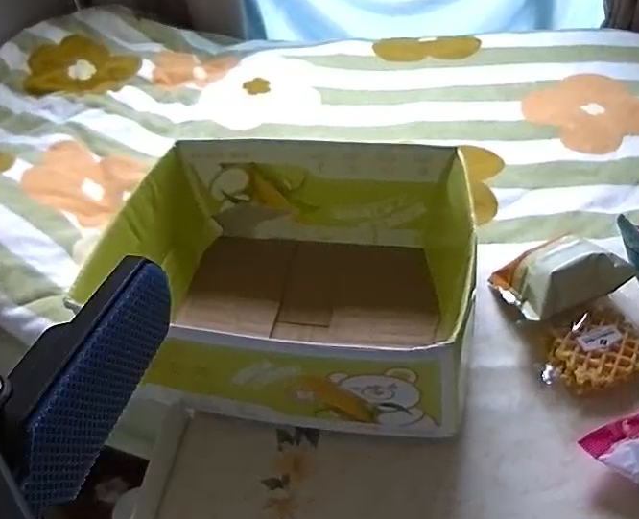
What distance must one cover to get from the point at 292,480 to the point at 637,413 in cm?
26.7

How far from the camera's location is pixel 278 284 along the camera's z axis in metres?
0.58

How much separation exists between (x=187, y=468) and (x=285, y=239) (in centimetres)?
27.5

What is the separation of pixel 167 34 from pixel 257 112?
493 mm

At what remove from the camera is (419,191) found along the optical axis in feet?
1.84

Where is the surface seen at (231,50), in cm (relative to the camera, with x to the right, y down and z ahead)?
(-24.4, -54.1, 148.8)

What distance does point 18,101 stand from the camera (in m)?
1.14

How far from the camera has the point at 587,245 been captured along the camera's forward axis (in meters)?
0.48

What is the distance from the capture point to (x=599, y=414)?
422 millimetres

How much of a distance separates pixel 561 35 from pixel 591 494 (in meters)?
1.21

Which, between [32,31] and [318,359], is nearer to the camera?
[318,359]

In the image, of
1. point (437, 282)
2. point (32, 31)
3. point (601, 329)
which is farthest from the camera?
point (32, 31)

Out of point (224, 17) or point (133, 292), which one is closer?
point (133, 292)

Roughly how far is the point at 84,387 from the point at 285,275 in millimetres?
499

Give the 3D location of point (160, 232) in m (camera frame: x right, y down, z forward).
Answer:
(-0.156, -0.021, 0.571)

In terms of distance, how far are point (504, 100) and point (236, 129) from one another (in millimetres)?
545

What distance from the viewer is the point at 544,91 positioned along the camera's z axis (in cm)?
111.9

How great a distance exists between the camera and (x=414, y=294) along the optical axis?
21.76 inches

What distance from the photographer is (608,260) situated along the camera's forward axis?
46.7 cm

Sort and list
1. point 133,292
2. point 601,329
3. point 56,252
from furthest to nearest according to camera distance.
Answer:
point 56,252
point 601,329
point 133,292

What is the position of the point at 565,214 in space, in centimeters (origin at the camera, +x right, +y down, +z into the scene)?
(37.5, -5.9, 85.2)

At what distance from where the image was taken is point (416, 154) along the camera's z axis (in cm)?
53.8

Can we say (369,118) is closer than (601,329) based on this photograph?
No
